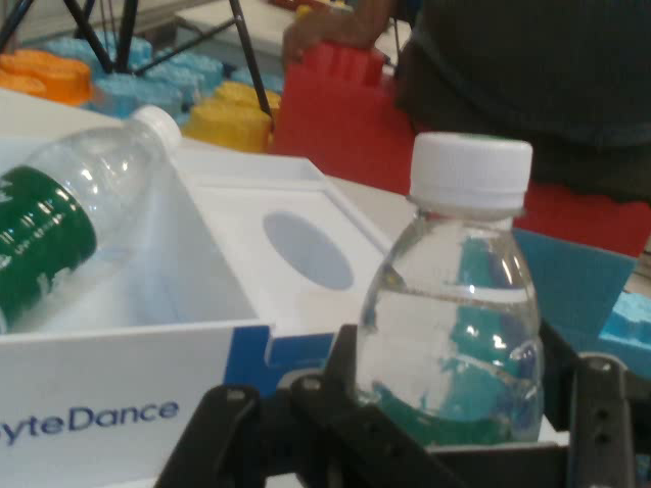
The camera sees point [78, 297] at a depth of 371 mm.
Of point [114, 304] and point [167, 90], the lower depth value goes to point [114, 304].
Seen from the camera, point [71, 25] lies at a depth of 1245 mm.
Comparing point [560, 65] and point [217, 135], the smaller distance from the camera belongs to point [560, 65].
Relative to the camera, point [212, 292] sits at a depth of 314 mm.
